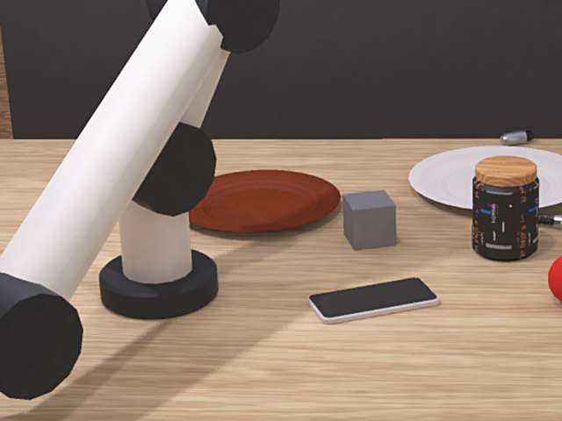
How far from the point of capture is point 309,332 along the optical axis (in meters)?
1.746

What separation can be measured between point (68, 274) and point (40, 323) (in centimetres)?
7.8

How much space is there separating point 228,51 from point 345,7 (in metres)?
0.761

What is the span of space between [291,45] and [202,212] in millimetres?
532

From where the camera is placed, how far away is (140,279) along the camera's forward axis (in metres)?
1.807

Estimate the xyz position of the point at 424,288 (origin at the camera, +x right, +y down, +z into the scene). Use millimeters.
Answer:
(172, 94, 1822)

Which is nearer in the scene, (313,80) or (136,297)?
(136,297)

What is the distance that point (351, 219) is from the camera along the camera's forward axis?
1.947 m

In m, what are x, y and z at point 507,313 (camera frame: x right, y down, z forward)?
(0.265, 0.120, 1.771)

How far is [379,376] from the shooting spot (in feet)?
5.389

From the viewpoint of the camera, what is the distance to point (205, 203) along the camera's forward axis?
2.111m

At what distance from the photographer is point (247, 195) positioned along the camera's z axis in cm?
214.1

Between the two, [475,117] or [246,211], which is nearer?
[246,211]

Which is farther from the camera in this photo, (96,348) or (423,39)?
(423,39)

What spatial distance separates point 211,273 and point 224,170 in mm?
441

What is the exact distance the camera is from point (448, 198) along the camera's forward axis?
2077 millimetres

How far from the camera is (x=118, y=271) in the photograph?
1842mm
